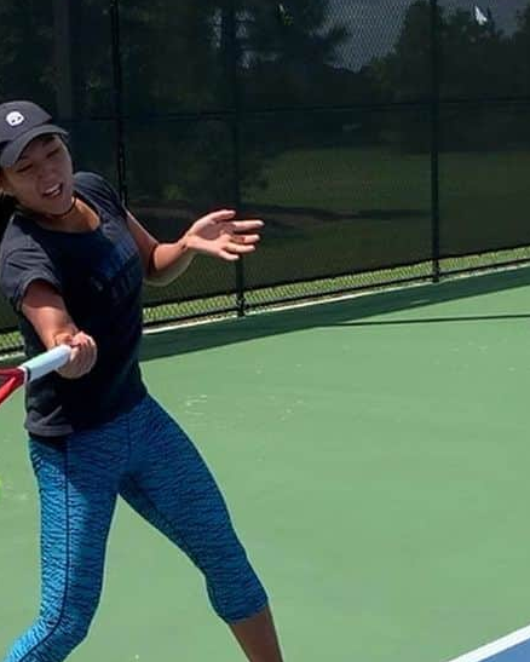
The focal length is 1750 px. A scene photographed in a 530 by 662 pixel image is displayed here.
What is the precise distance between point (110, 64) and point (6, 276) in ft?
27.7

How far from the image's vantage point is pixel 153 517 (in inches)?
174

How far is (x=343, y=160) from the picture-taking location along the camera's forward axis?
14.4 metres

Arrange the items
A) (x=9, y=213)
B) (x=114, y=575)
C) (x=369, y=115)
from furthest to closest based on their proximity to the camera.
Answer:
(x=369, y=115) → (x=114, y=575) → (x=9, y=213)

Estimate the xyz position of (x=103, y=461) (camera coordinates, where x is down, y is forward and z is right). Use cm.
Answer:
(32, 421, -39)

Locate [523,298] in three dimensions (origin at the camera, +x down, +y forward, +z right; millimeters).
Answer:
(-260, 14366, 2080)

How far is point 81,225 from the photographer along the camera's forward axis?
13.8ft

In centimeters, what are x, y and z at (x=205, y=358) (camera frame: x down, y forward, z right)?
(18, 1146, -39)

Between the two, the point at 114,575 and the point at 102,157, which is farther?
the point at 102,157

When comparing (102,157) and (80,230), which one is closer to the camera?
(80,230)

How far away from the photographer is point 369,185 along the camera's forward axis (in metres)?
14.7

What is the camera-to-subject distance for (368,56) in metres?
14.9

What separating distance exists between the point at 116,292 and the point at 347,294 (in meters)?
10.6

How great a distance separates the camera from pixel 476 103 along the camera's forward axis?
16.0 m

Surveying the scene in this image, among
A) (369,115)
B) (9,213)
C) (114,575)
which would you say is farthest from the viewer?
(369,115)

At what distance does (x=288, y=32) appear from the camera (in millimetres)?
14152

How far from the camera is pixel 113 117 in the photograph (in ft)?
40.3

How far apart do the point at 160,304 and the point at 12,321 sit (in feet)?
5.22

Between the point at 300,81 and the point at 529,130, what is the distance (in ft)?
10.9

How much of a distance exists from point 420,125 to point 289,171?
6.27 ft

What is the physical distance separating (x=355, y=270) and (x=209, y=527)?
10.3 metres

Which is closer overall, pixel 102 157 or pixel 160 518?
pixel 160 518

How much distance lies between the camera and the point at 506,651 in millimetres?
5541
